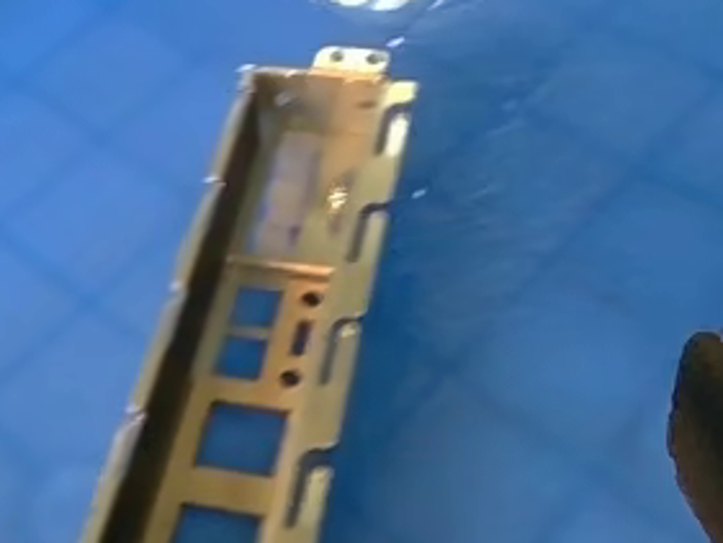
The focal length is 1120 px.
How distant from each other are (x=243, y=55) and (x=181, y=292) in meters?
0.08

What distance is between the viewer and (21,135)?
25.0 centimetres

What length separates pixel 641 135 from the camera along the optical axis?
0.789 ft

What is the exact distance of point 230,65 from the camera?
0.853ft

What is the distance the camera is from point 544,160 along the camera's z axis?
23.8 centimetres

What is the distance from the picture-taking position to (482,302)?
21.8 cm

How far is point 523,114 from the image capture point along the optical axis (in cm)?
24.6

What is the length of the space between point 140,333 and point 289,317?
0.03 meters

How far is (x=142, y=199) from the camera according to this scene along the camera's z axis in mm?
237

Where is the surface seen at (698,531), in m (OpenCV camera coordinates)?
(0.055, 0.043, 0.188)

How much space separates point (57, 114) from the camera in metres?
0.25

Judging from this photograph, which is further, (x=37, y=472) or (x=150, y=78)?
(x=150, y=78)

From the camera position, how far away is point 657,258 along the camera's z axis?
222mm

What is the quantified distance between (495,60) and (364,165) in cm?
6.0

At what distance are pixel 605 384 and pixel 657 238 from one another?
0.04 m

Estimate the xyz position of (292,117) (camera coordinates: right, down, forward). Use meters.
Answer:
(-0.015, -0.032, 0.236)

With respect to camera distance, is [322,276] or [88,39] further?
[88,39]

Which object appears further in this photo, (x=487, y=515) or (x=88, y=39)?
(x=88, y=39)

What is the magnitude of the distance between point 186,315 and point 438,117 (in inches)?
3.03

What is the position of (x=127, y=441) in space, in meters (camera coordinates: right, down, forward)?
(-0.040, 0.029, 0.185)

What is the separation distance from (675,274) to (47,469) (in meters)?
0.12
